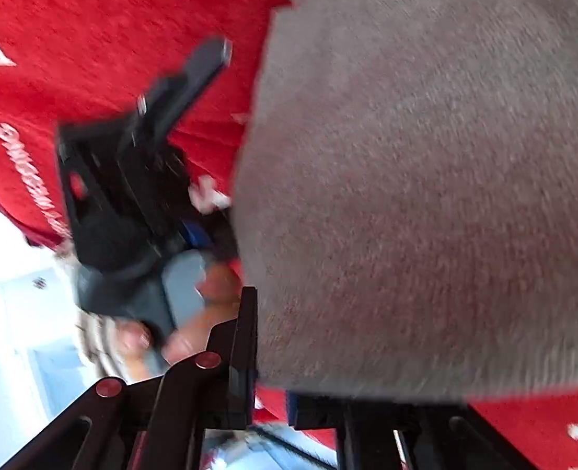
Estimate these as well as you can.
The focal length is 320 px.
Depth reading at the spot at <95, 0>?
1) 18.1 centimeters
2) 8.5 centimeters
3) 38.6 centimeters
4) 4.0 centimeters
1)
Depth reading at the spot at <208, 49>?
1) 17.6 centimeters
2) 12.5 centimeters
2)
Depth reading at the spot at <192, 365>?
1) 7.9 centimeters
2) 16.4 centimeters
1)
